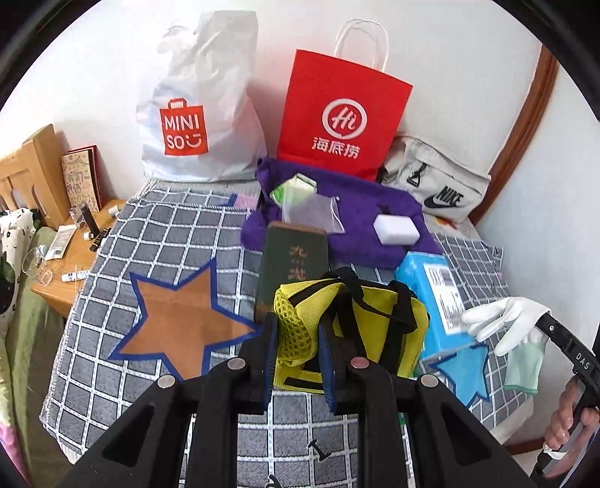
3D distance between the point at (216, 71) and the point at (241, 281) (cm):
30.4
3D dist the point at (183, 202) to the point at (171, 138) (cm):
11.7
the point at (263, 390) depth (cm):
6.7
closer one (the point at (216, 71), the point at (171, 138)):
point at (216, 71)
range to the point at (322, 76) (cm):
30.3
